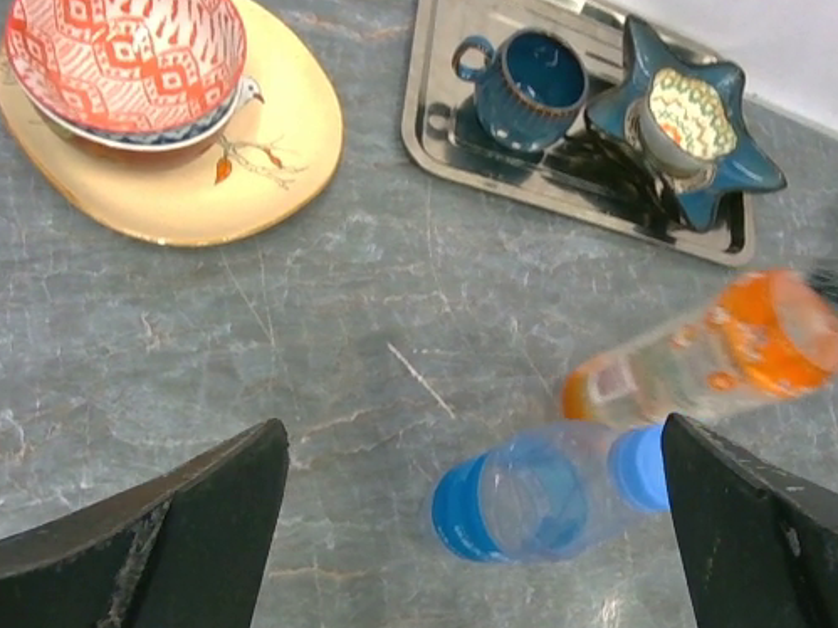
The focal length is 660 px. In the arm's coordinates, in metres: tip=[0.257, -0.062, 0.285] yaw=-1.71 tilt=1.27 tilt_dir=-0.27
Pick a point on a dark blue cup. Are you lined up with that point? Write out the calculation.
Dark blue cup: pixel (529, 98)
Spot straight below the gripper: (295, 541)
Gap right in the picture: about 0.128 m
Gap up in the picture: about 0.315 m
Picture right, in the arm's axes = (cos(yaw), sin(yaw)) = (cos(-1.71), sin(-1.71)) = (-0.139, -0.990)
Picture up, in the arm's axes = (-sin(yaw), cos(yaw)) = (0.990, -0.139)
Move = gap right * picture right + gap up * picture up = 0.128 * (-0.139, -0.990) + 0.315 * (0.990, -0.139) = (0.294, -0.171) m
Goal = tip + move = (0.257, -0.062) + (0.294, -0.171) = (0.551, -0.233) m
Distance to move = sqrt(0.294^2 + (-0.171)^2) = 0.340 m
Lined up (within 0.02 m)? 0.340 >= 0.02, so no
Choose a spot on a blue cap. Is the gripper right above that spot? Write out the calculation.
Blue cap: pixel (637, 467)
Spot straight below the gripper: (295, 541)
Gap right in the picture: about 0.088 m
Gap up in the picture: about 0.010 m
Picture right, in the arm's axes = (cos(yaw), sin(yaw)) = (cos(-1.71), sin(-1.71)) = (-0.139, -0.990)
Picture up, in the arm's axes = (-sin(yaw), cos(yaw)) = (0.990, -0.139)
Move = gap right * picture right + gap up * picture up = 0.088 * (-0.139, -0.990) + 0.010 * (0.990, -0.139) = (-0.002, -0.089) m
Goal = tip + move = (0.257, -0.062) + (-0.002, -0.089) = (0.255, -0.151) m
Distance to move = sqrt((-0.002)^2 + (-0.089)^2) = 0.089 m
Lined up (within 0.02 m)? 0.089 >= 0.02, so no
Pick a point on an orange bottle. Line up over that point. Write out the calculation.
Orange bottle: pixel (768, 341)
Spot straight below the gripper: (295, 541)
Gap right in the picture: about 0.173 m
Gap up in the picture: about 0.077 m
Picture right, in the arm's axes = (cos(yaw), sin(yaw)) = (cos(-1.71), sin(-1.71)) = (-0.139, -0.990)
Picture up, in the arm's axes = (-sin(yaw), cos(yaw)) = (0.990, -0.139)
Move = gap right * picture right + gap up * picture up = 0.173 * (-0.139, -0.990) + 0.077 * (0.990, -0.139) = (0.052, -0.182) m
Goal = tip + move = (0.257, -0.062) + (0.052, -0.182) = (0.309, -0.244) m
Distance to move = sqrt(0.052^2 + (-0.182)^2) = 0.189 m
Lined up already (within 0.02 m)? 0.189 >= 0.02, so no
